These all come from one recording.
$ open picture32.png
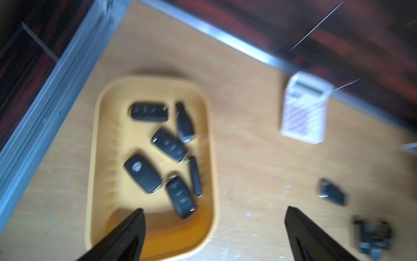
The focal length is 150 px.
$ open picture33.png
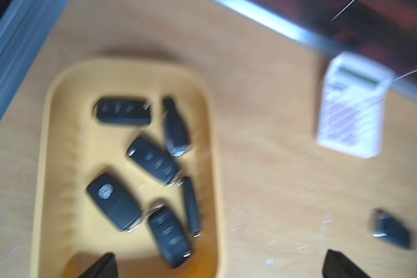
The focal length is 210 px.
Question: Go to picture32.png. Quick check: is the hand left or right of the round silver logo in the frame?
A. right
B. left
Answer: A.

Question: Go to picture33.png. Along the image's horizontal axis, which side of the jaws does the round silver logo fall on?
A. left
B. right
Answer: A.

